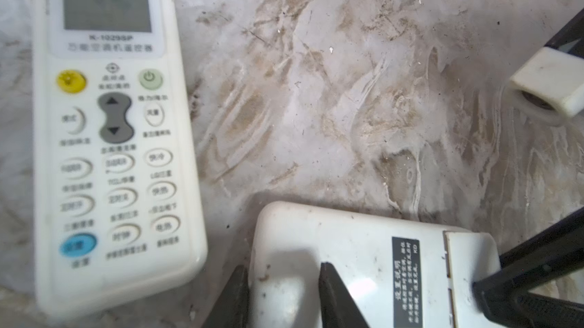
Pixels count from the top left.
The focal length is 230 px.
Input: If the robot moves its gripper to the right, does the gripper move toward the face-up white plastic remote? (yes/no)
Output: no
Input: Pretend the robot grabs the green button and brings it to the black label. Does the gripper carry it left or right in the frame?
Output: right
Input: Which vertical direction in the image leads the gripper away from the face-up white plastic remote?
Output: down
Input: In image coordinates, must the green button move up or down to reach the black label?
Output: down
